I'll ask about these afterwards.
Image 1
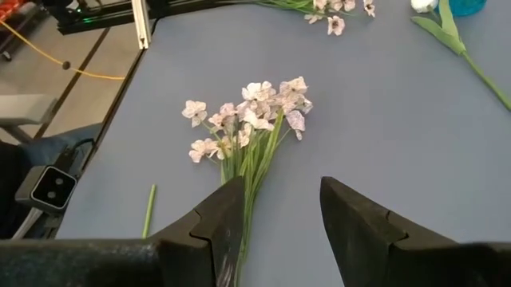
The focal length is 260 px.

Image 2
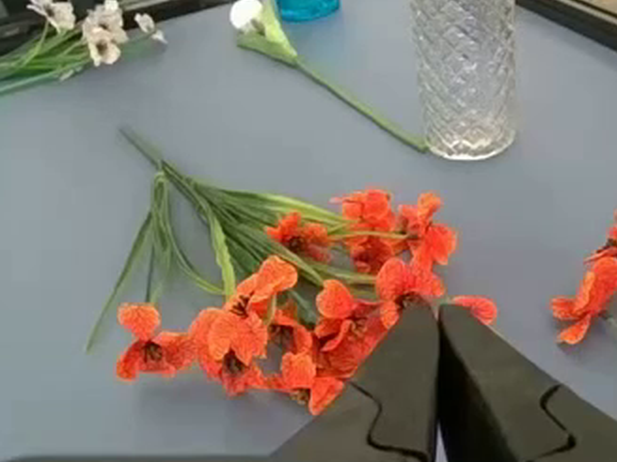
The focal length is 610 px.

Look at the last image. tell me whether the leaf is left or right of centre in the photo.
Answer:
Left.
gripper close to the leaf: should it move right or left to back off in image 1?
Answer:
Left.
